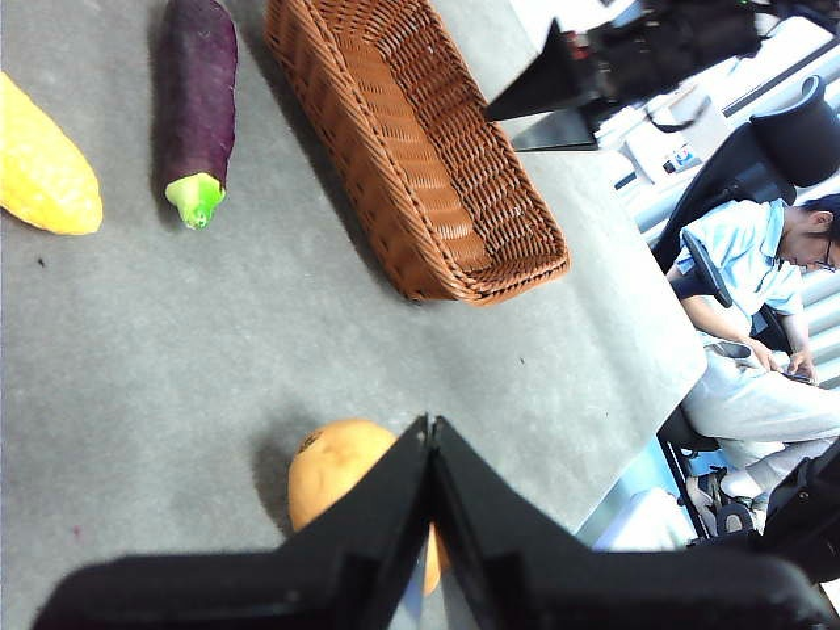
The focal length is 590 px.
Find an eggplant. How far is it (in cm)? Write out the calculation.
Position in the image: (198, 99)
Opposite edges: (155, 114), (234, 114)
Span in pixels = 234 - 155 = 79 px
Physical span ≈ 4.6 cm
Distance = focal length · physical span / span in pixels = 590 · 4.6 / 79 = 34.4 cm
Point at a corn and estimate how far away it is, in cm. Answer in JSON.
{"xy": [46, 172], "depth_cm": 23.3}
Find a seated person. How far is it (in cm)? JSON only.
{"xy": [755, 290], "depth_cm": 165.8}
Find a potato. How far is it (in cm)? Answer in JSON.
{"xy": [335, 474], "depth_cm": 24.9}
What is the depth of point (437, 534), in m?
0.11
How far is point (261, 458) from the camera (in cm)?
28.1
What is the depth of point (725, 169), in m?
1.60
